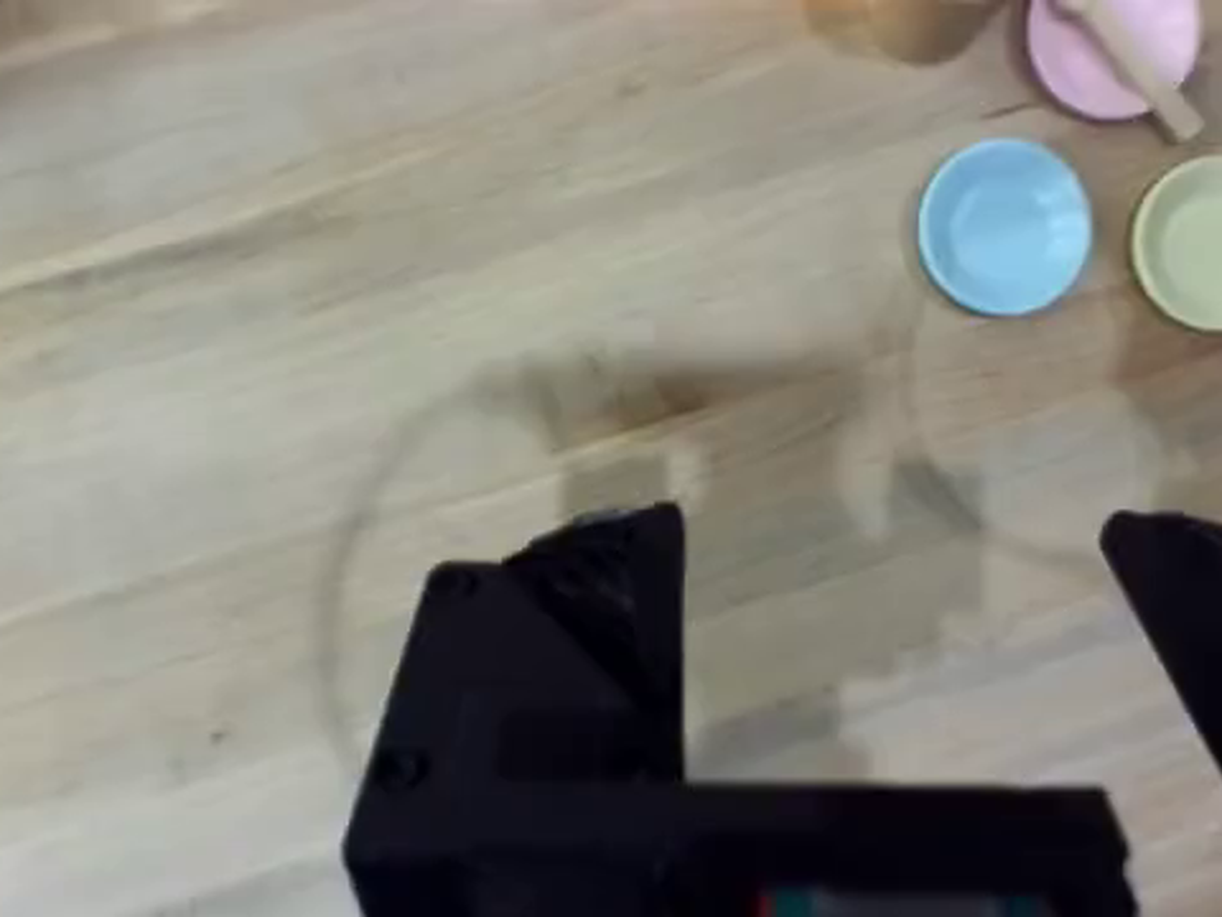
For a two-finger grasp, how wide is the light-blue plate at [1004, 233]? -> Roughly 3.1 inches.
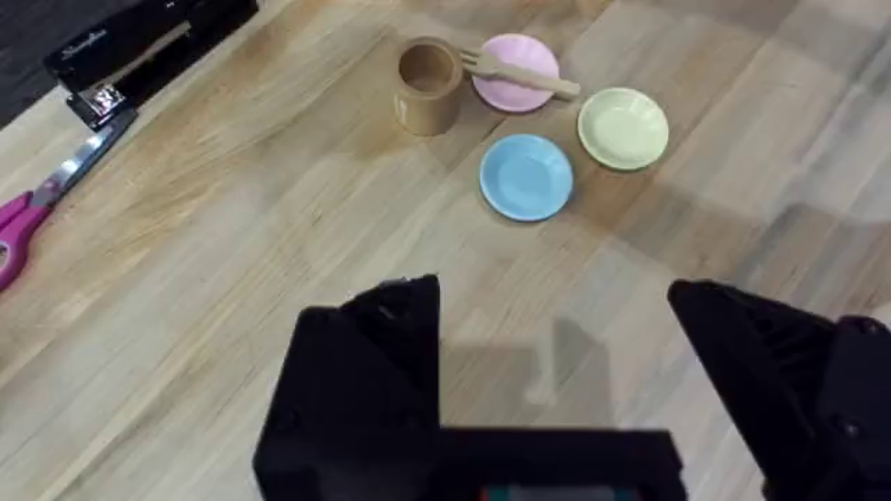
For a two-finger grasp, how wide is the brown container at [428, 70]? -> Roughly 1.9 inches.
